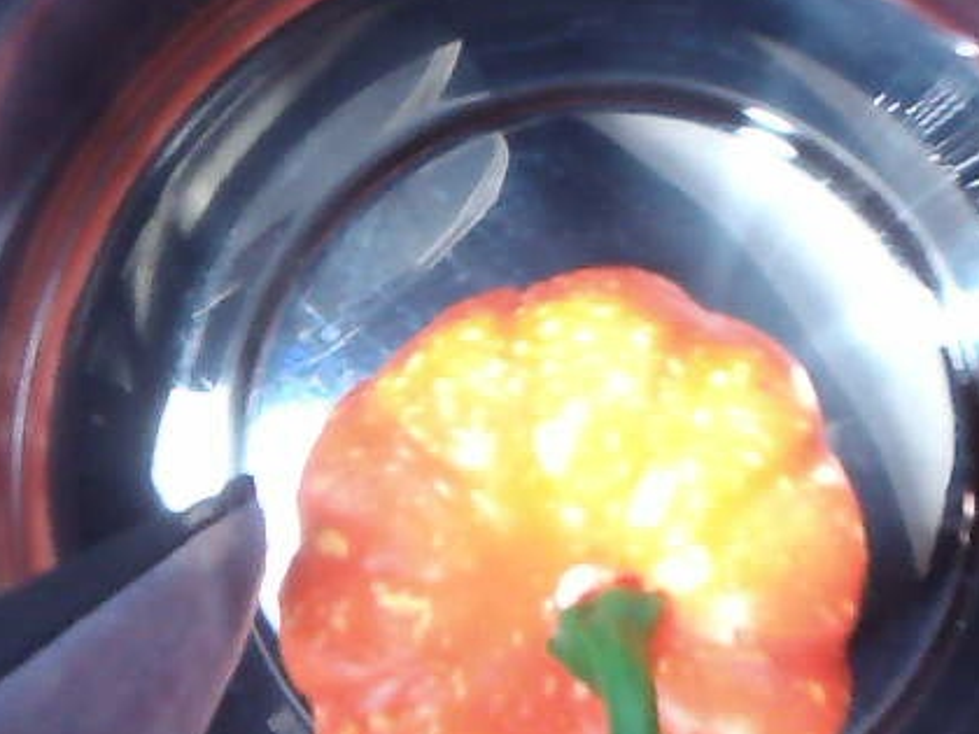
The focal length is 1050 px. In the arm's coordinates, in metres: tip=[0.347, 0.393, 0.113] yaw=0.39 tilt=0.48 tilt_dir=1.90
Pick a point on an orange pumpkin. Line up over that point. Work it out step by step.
Orange pumpkin: at (576, 548)
Spot straight below the gripper: (638, 502)
Offset right in the picture ≈ -0.008 m
Offset up in the picture ≈ -0.003 m
Picture right, in the arm's axes = (cos(yaw), sin(yaw)) = (cos(0.39), sin(0.39)) = (0.925, 0.380)
Picture up, in the arm's axes = (-sin(yaw), cos(yaw)) = (-0.380, 0.925)
Move = offset right × picture right + offset up × picture up = -0.008 × (0.925, 0.380) + (-0.003) × (-0.380, 0.925) = (-0.006, -0.006) m
New position = tip + move = (0.347, 0.393) + (-0.006, -0.006) = (0.341, 0.387) m
Length of the move = √((-0.006)² + (-0.006)²) = 0.008 m
Already lined up (within 0.02 m)? 0.008 < 0.02, so yes
